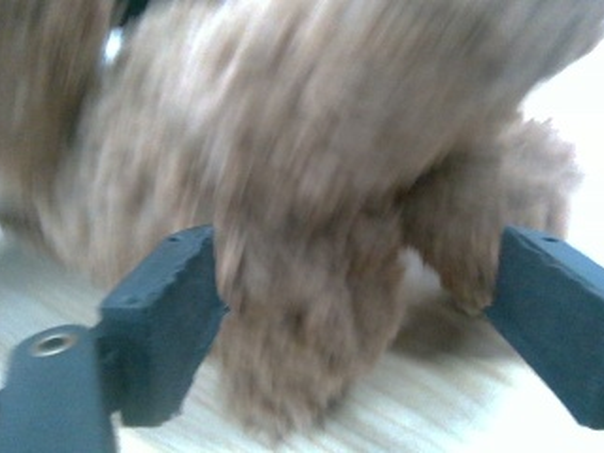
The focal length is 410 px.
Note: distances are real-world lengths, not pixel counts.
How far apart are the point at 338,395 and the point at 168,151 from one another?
109 millimetres

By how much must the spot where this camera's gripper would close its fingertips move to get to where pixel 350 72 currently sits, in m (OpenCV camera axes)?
(-0.002, -0.045, -0.011)

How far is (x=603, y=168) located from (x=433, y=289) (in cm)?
13.8

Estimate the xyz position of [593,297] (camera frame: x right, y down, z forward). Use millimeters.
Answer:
(47, 11, 64)

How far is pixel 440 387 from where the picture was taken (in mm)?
154

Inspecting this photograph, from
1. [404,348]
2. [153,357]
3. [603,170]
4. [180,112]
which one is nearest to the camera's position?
[153,357]

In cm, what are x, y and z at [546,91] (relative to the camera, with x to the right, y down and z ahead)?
(19.2, -10.6, 31.1)

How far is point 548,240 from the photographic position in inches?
3.27

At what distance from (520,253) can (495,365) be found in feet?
0.308

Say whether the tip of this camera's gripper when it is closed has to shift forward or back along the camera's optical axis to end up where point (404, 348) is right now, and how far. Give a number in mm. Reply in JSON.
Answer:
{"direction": "forward", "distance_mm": 58}

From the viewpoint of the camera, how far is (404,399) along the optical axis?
15.4cm

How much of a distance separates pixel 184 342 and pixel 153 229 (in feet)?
0.193

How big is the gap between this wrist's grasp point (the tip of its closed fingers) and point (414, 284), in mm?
93

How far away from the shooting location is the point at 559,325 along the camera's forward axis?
0.233 ft

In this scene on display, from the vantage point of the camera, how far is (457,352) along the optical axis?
164mm

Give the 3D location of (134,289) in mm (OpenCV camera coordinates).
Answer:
(-28, 11, 70)

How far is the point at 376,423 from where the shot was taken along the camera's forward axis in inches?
5.85

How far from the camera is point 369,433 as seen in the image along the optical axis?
0.147 metres

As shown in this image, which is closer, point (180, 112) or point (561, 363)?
point (561, 363)

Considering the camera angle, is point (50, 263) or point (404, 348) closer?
point (404, 348)

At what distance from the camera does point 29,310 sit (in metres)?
0.230

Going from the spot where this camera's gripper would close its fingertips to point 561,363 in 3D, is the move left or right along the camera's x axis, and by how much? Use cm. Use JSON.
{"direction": "right", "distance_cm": 3.2}

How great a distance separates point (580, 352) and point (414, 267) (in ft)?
0.443

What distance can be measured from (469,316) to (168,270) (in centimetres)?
14.2

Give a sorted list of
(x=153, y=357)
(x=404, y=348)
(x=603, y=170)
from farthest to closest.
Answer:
1. (x=603, y=170)
2. (x=404, y=348)
3. (x=153, y=357)

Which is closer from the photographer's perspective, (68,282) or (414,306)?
(414,306)

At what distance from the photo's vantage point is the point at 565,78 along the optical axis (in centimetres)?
32.1
